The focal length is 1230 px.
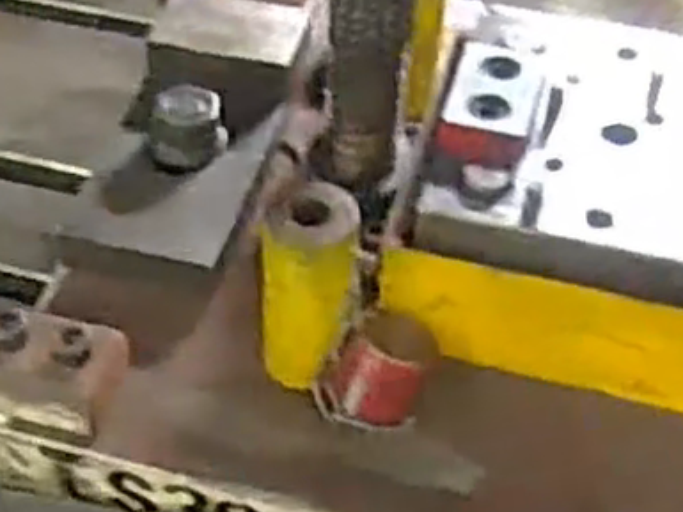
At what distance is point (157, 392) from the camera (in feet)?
1.893

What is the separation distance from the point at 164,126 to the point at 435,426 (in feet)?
0.698

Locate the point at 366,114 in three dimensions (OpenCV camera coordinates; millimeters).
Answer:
(12, -66, 580)

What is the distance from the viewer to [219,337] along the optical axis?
22.98 inches

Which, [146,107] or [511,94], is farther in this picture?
[146,107]

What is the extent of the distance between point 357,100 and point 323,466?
0.171m

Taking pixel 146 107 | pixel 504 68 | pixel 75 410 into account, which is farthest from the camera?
pixel 146 107

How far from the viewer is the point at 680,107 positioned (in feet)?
1.934

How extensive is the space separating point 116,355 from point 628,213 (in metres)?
0.231

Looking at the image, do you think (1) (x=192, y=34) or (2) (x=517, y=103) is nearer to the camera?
(2) (x=517, y=103)

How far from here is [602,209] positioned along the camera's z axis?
0.535 meters

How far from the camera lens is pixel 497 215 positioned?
0.532 metres

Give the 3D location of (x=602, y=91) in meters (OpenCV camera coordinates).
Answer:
(0.123, -0.078, 0.591)

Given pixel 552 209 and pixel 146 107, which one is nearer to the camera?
pixel 552 209

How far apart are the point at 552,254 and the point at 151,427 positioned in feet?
0.653

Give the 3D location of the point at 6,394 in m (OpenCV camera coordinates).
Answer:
(-0.147, 0.061, 0.531)

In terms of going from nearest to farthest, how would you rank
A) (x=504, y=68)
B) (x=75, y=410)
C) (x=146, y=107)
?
(x=75, y=410), (x=504, y=68), (x=146, y=107)

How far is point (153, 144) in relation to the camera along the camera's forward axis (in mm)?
645

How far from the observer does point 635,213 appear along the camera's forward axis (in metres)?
0.538

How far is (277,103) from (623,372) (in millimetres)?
231

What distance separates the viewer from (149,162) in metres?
0.645

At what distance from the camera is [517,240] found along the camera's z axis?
1.727ft

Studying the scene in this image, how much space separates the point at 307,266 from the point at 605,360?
0.497 feet
